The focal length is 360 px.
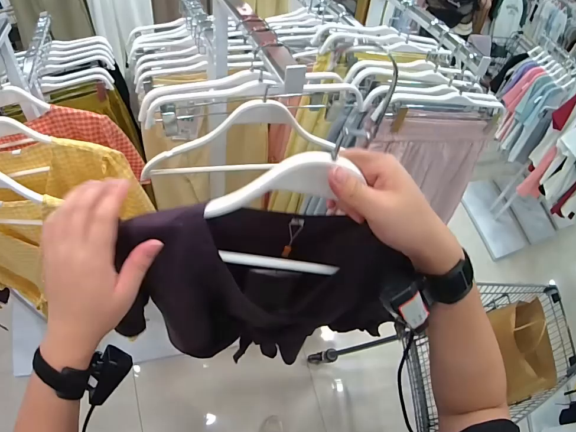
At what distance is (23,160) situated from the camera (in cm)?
51.0

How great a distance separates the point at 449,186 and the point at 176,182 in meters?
0.815

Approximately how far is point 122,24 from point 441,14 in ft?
6.585

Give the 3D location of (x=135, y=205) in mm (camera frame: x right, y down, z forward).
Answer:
(-283, -21, 636)

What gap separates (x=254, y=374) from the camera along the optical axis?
1.440 meters

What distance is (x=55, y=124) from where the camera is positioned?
0.567 m

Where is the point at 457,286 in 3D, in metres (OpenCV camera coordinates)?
(0.166, 0.063, 0.316)

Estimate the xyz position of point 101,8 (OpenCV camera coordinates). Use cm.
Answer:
(-98.0, -122.2, 162.3)

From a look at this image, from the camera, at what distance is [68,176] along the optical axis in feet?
1.817

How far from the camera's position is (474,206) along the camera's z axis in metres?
2.292

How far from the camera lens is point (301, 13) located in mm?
1089

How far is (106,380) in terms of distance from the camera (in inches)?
12.28

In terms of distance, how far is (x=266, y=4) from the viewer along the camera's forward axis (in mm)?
1963

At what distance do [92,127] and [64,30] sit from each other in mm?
1559

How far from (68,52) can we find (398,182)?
0.968 m

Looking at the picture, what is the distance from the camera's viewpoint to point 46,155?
0.513 metres
